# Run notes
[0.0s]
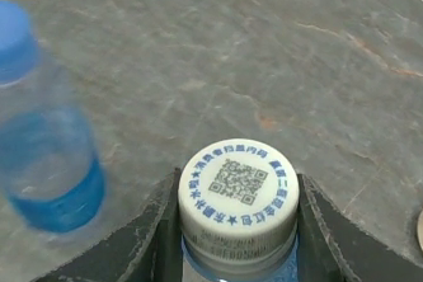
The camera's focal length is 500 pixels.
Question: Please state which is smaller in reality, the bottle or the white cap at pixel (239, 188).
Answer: the white cap

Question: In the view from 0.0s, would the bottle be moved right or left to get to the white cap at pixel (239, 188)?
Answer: right

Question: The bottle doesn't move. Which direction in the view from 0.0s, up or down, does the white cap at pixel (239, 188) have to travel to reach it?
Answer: up

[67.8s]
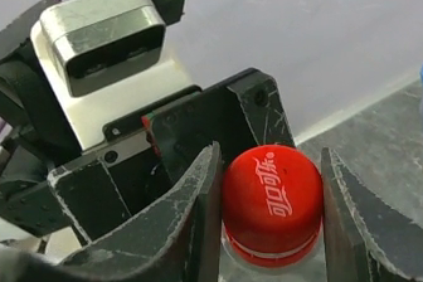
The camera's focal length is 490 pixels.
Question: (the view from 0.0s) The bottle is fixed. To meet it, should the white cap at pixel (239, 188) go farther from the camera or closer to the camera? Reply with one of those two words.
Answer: farther

